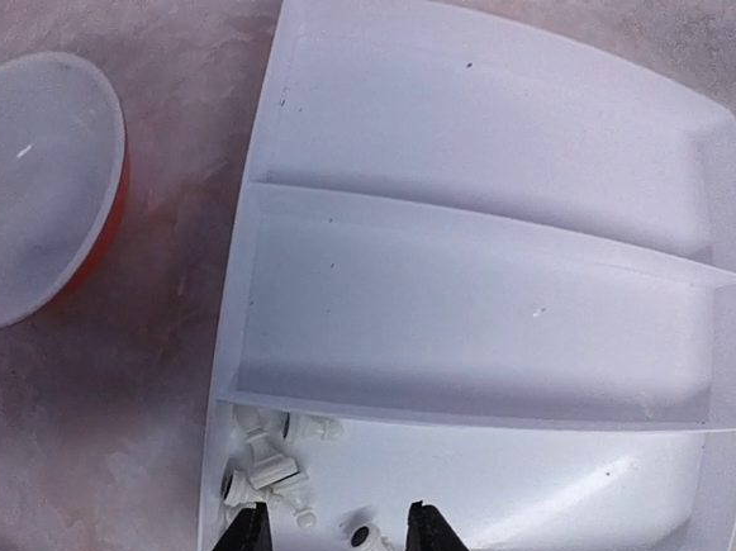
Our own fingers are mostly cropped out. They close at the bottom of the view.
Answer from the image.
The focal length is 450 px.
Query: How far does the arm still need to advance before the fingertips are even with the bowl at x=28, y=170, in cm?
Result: 12.2 cm
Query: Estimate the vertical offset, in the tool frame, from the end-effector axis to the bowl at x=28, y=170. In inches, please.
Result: Up by 2.7 in
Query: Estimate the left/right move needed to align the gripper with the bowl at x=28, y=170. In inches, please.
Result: Left by 5.7 in
